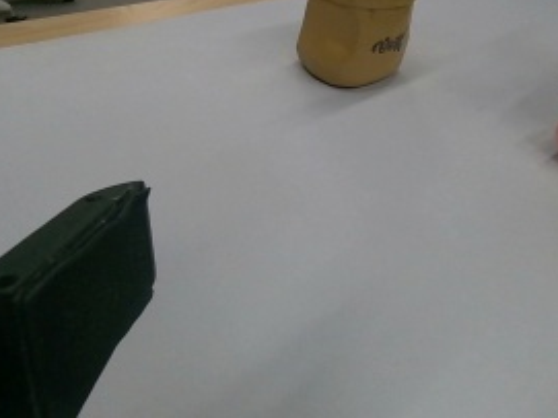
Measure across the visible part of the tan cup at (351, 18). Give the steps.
Actual size ≈ 7.4 cm
Opposite edges: (307, 8), (407, 31)
Apparent size = √((407 − 307)² + (31 − 8)²) = 103 px
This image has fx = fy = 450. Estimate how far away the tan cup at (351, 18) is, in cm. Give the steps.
Distance = focal length × actual size / apparent size = 450 × 7.4 / 103 = 32.3 cm
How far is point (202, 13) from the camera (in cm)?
41.5
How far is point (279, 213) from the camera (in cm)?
22.7
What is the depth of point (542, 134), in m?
0.313
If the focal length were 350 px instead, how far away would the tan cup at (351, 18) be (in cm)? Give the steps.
Distance = focal length × actual size / apparent size = 350 × 7.4 / 103 = 25.1 cm
